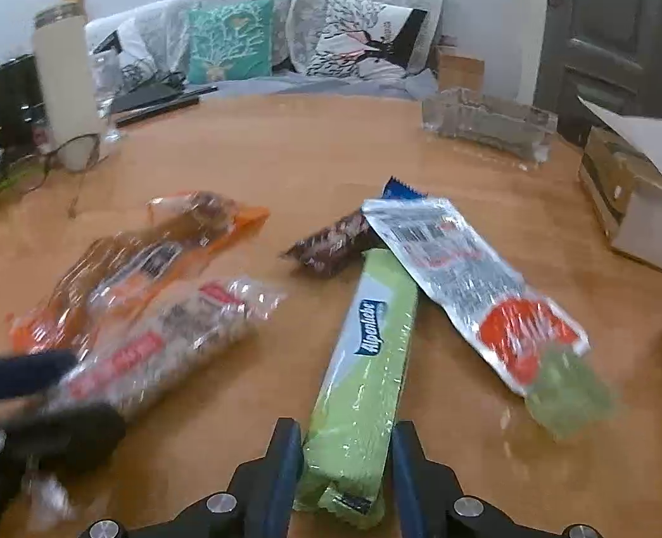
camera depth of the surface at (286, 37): 140.8 cm
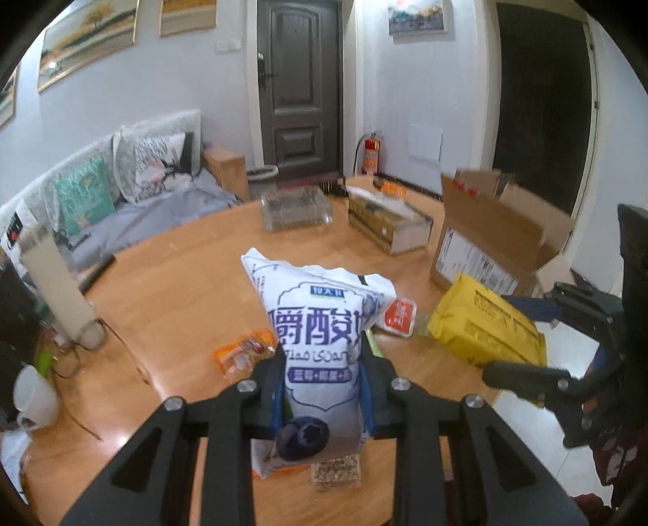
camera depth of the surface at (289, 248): 44.9 cm
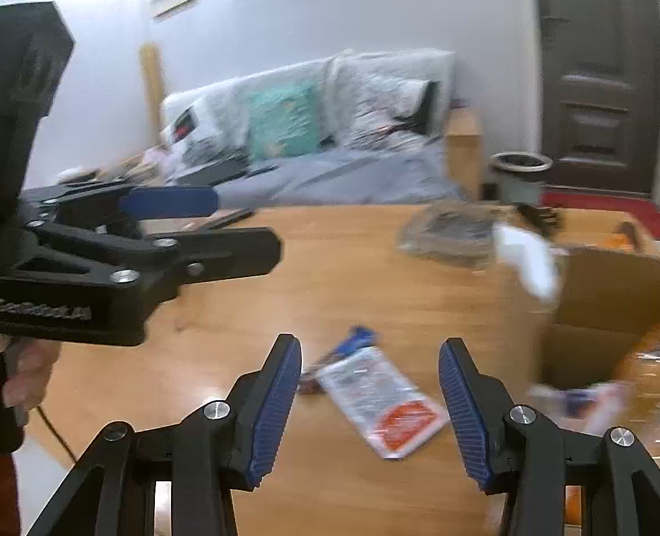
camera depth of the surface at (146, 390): 37.4 cm
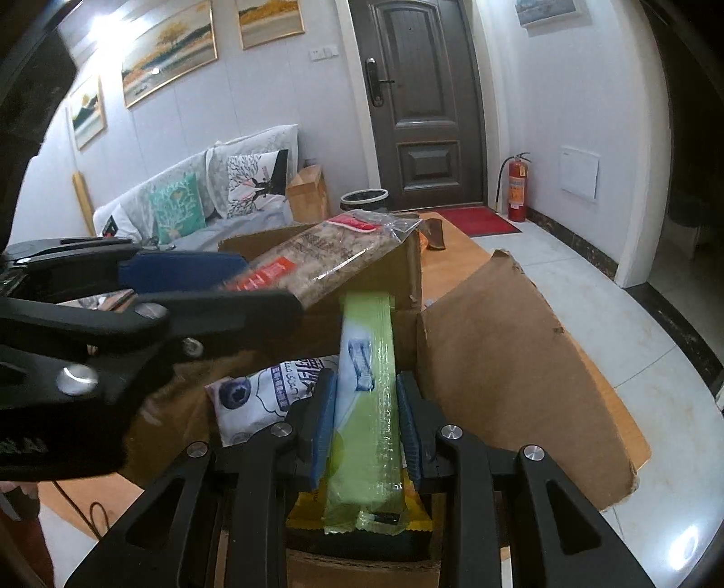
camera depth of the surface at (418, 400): 9.4 cm
